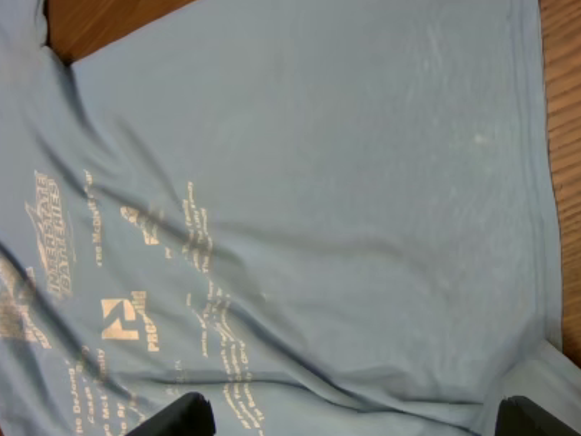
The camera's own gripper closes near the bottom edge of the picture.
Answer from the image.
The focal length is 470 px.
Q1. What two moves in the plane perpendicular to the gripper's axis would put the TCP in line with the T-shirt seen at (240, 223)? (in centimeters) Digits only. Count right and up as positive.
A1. [-8.7, -5.7]

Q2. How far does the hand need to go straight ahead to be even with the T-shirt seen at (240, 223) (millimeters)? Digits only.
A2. 257

